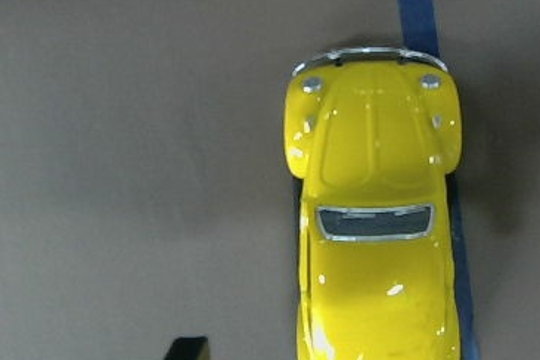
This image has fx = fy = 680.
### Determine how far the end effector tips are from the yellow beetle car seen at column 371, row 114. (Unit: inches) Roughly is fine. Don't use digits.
two inches

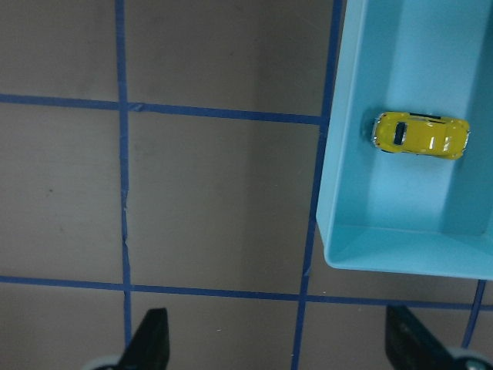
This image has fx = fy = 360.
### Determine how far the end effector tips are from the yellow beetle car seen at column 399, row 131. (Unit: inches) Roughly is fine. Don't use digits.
twelve inches

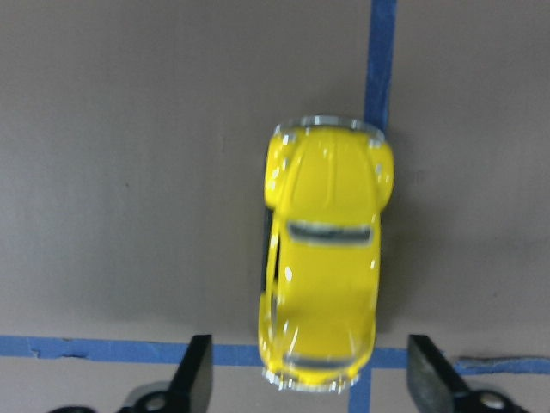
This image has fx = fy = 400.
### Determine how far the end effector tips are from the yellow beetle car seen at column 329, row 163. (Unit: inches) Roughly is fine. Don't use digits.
three inches

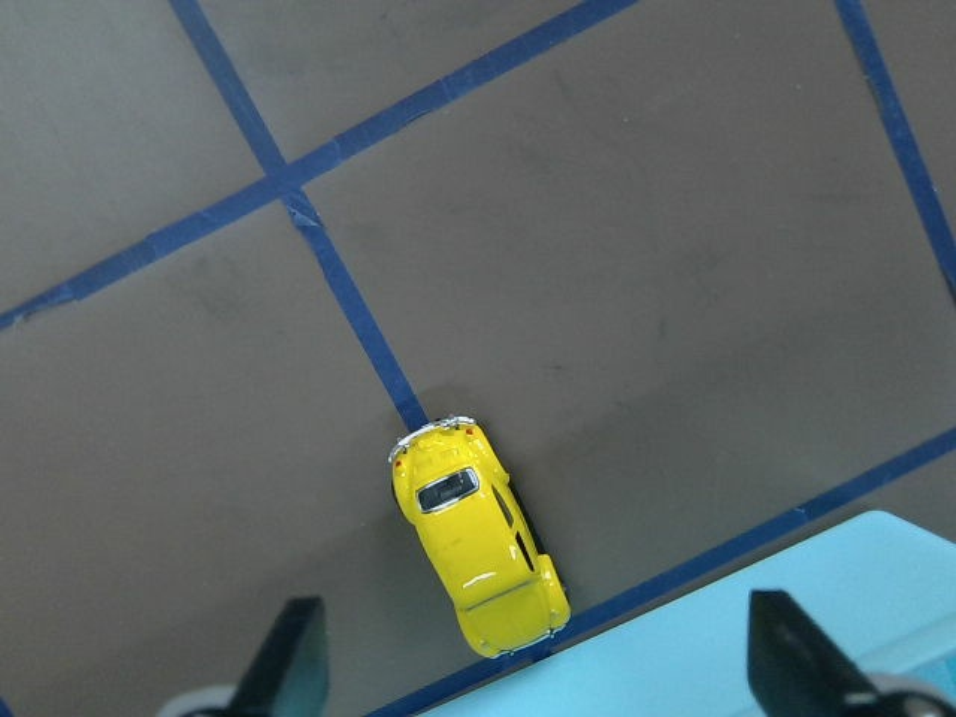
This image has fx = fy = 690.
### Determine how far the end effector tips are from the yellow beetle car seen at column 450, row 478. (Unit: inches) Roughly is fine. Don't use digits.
five inches

